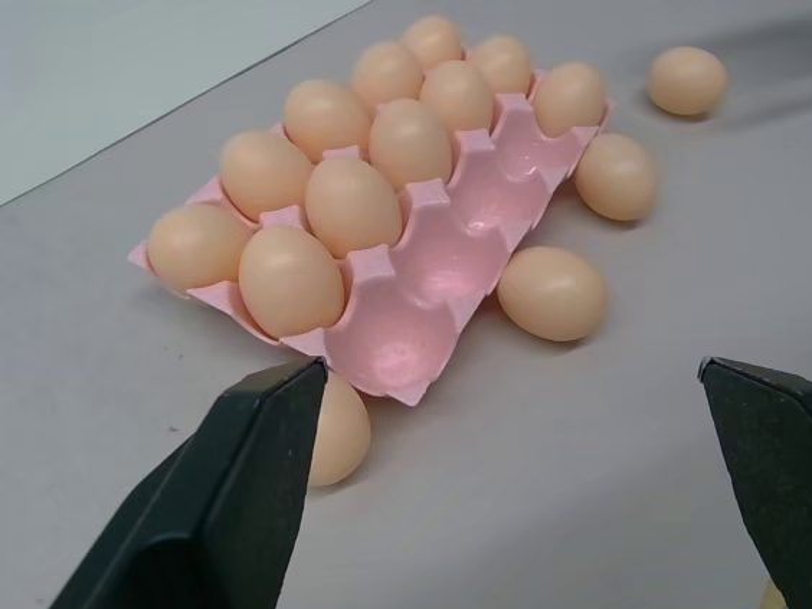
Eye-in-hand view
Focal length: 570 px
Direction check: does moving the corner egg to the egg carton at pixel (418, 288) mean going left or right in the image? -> Right
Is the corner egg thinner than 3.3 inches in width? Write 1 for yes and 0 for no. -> 1
